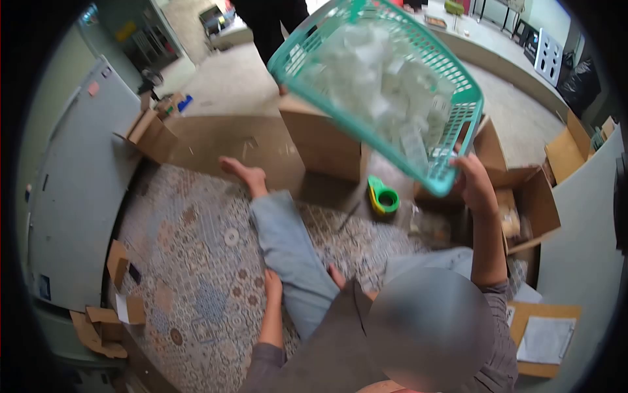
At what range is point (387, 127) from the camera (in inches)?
12.35

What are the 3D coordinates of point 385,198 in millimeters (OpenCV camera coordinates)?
(226, -21, 718)

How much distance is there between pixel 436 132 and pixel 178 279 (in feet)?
3.610

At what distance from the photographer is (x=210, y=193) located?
0.844m

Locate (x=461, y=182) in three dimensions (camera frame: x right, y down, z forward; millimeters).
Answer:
(234, -38, 282)

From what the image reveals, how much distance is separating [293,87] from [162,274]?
1072 millimetres

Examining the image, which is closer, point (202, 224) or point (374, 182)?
point (374, 182)

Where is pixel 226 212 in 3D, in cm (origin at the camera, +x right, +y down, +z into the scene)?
(-42.3, 3.4, 79.8)

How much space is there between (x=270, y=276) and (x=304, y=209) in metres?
0.295

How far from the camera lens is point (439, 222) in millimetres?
630

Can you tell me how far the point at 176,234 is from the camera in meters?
0.811

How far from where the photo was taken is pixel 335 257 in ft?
2.187

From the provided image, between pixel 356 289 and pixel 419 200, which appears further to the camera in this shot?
pixel 419 200

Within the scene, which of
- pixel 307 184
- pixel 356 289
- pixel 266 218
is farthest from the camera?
pixel 307 184

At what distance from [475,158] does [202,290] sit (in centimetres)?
97.9

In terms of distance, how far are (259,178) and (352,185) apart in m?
0.362

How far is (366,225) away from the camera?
2.294ft

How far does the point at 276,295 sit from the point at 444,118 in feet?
1.839

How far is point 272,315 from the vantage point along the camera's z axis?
1.437ft

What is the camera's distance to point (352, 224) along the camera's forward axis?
703 millimetres

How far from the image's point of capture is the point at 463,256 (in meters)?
0.464

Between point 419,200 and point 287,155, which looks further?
point 287,155

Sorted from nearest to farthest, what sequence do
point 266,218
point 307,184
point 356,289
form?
point 356,289, point 266,218, point 307,184
